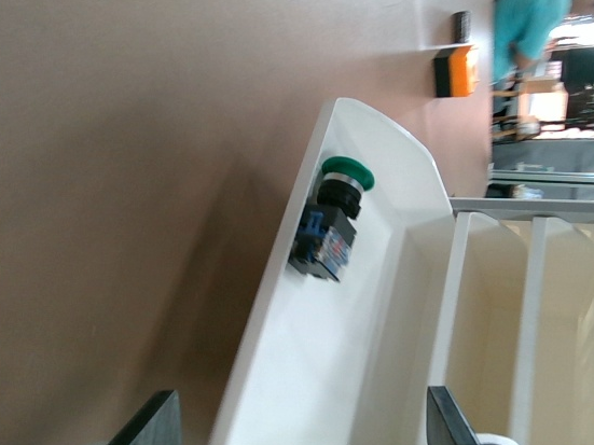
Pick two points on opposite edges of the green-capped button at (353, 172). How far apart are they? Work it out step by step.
True size ≈ 3.8 cm
Edges: (326, 161), (374, 181)
Apparent size = √((374 - 326)² + (181 - 161)²) = 52 px
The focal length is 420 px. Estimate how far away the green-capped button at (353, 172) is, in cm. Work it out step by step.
Distance = focal length · true size / apparent size = 420 · 3.8 / 52 = 30.7 cm
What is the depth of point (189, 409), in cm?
31.3
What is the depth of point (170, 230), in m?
0.282
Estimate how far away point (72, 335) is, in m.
0.229
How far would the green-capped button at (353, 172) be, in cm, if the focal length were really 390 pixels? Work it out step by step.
Distance = focal length · true size / apparent size = 390 · 3.8 / 52 = 28.5 cm
